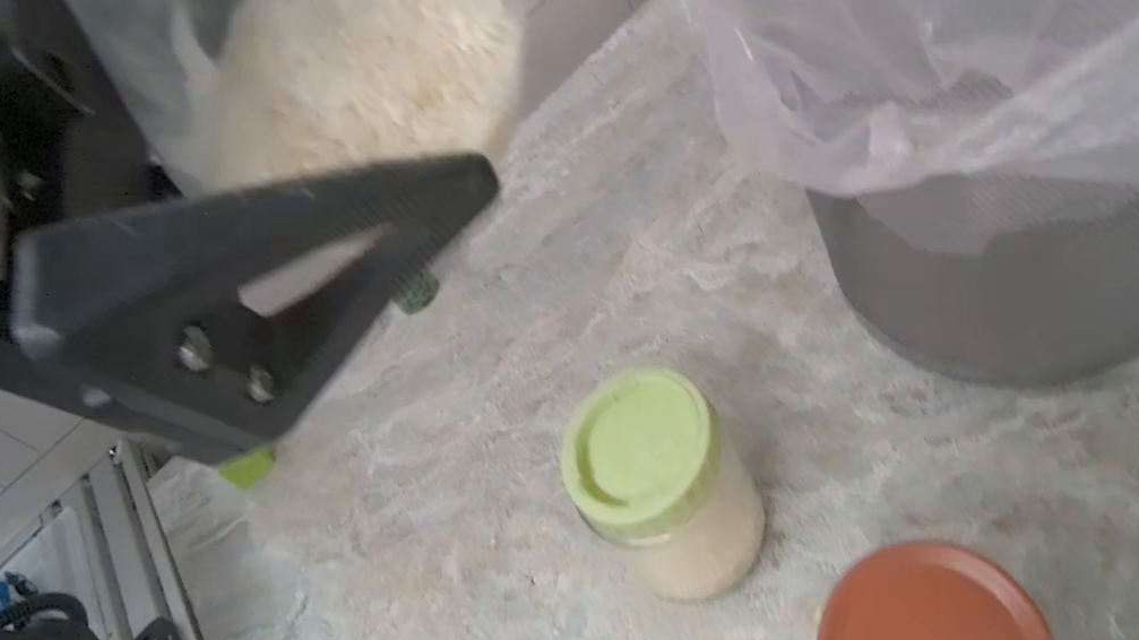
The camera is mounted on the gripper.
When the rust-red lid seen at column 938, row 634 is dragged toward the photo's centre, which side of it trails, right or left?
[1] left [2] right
2
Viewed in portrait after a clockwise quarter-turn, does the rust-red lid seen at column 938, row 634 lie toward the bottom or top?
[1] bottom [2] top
1
